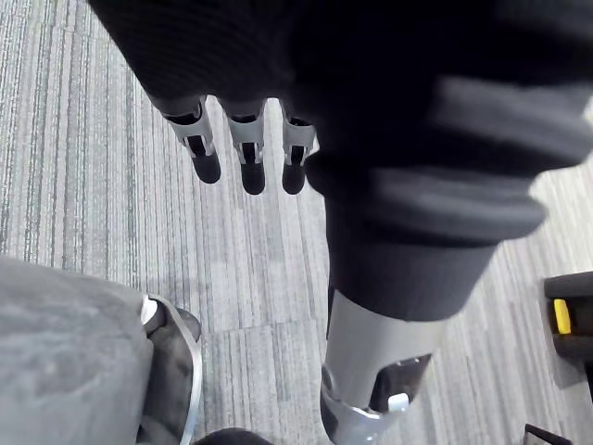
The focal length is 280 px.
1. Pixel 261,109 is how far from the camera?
12.6 cm
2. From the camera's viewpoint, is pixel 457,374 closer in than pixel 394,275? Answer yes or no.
no
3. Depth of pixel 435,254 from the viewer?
6.3 cm
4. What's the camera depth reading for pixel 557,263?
114.0 cm
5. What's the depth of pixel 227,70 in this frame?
6.6 cm
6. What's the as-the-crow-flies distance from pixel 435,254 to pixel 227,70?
6.4 cm
